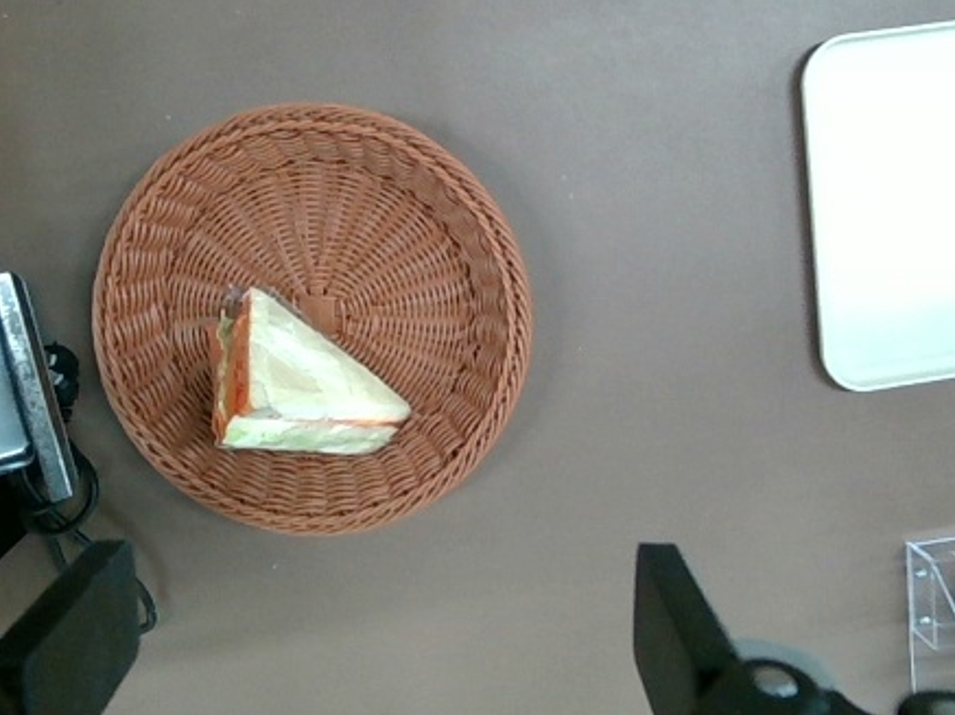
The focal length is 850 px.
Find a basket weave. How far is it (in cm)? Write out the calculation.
Location: (326, 206)
Edges: (92, 319), (529, 319)
Size in the image = 529 - 92 = 437 px
Real size ≈ 29.0 cm
Distance = focal length × real size / size in the image = 850 × 29.0 / 437 = 56.4 cm
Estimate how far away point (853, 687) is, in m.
0.69
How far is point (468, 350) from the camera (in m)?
0.61
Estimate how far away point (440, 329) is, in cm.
61.2
